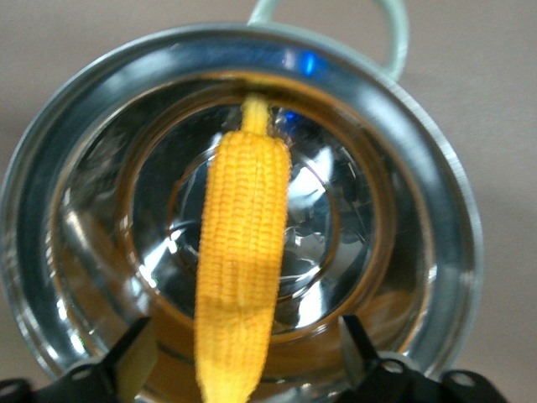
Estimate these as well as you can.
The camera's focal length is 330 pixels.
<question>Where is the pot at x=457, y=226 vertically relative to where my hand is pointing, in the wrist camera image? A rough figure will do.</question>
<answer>47mm up</answer>
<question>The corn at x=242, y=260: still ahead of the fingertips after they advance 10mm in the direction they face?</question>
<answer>yep</answer>
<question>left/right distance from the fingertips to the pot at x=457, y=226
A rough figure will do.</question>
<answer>108mm to the right</answer>
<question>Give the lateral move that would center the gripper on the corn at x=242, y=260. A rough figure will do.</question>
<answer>5mm to the left</answer>
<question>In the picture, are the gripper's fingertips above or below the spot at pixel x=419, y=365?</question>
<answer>above</answer>
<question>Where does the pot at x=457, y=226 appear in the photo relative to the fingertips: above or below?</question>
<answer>above</answer>
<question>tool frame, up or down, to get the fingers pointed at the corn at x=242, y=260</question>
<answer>up</answer>
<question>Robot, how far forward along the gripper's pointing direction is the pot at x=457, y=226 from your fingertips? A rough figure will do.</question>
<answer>8mm</answer>
